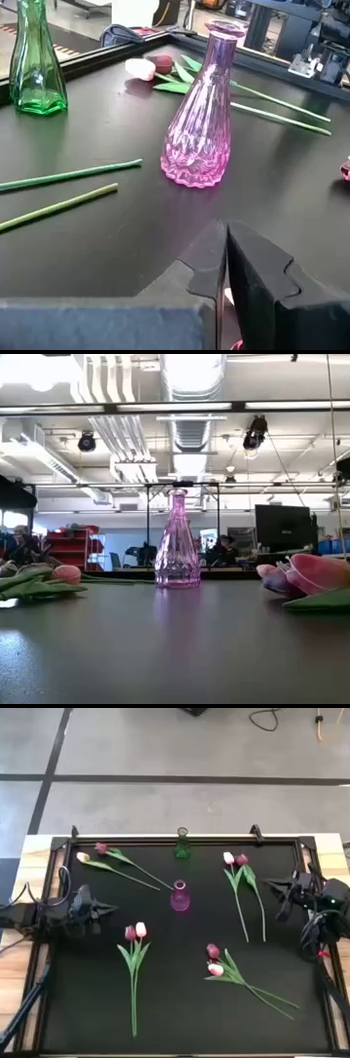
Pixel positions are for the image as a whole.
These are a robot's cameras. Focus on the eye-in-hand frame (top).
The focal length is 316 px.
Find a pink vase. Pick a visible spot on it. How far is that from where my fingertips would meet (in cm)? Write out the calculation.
Where the fingertips would meet: pixel (227, 233), depth: about 11.0 cm
Pink vase: pixel (200, 116), depth: about 29.0 cm
Forward = object depth - fingertip depth = 29.0 - 11.0 = 18.0 cm
Right of the fingertips: about -0.8 cm
Down from the fingertips: about -7.6 cm
Total distance = sqrt(forward^2 + right^2 + down^2) = sqrt(18.0^2 + (-0.8)^2 + (-7.6)^2) = 19.6 cm
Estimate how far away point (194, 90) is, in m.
0.288
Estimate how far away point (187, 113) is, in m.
0.294
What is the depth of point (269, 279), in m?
0.065
